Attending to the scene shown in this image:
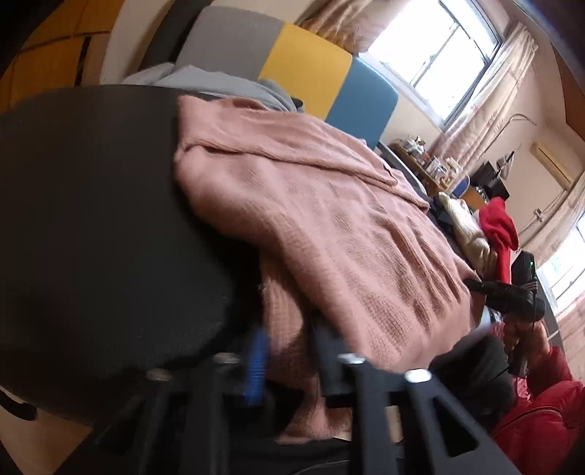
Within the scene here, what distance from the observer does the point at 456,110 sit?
4.061 feet

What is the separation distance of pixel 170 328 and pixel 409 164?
1709 millimetres

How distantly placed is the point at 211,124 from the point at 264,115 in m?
0.112

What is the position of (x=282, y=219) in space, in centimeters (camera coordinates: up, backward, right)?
(2.2, -13.8, -0.3)

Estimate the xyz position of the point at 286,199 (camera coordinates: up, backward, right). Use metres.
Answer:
(0.053, -0.213, -0.001)

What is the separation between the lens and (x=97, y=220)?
0.126m

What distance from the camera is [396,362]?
140 millimetres

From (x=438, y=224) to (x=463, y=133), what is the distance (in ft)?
4.920

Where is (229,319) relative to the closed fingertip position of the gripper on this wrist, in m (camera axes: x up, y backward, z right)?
(-0.006, -0.005, -0.036)

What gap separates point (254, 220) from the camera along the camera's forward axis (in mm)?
142

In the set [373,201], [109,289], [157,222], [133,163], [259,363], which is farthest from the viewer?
[373,201]

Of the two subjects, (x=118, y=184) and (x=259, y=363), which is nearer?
(x=259, y=363)

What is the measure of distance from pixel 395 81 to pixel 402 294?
1665 mm

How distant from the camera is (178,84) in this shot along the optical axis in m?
0.509

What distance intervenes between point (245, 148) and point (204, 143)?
49 millimetres

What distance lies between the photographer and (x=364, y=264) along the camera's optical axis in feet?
0.670

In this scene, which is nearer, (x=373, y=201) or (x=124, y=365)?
(x=124, y=365)

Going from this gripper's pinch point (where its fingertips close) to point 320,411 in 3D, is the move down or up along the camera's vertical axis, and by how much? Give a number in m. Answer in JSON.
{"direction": "down", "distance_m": 0.041}

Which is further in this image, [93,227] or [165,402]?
[93,227]

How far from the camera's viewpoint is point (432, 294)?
222mm

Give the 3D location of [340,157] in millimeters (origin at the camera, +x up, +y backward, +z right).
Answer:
(161, -342, 88)

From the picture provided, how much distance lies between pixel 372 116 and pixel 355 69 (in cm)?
28.8

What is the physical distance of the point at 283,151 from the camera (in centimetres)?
28.1

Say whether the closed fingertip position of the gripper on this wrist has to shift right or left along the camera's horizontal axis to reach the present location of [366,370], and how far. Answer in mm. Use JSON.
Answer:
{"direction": "right", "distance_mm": 29}

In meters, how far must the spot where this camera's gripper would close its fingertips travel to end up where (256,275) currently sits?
0.047

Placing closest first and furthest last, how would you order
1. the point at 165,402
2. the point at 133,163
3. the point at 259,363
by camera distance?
the point at 165,402, the point at 259,363, the point at 133,163

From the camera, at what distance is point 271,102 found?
0.673 meters
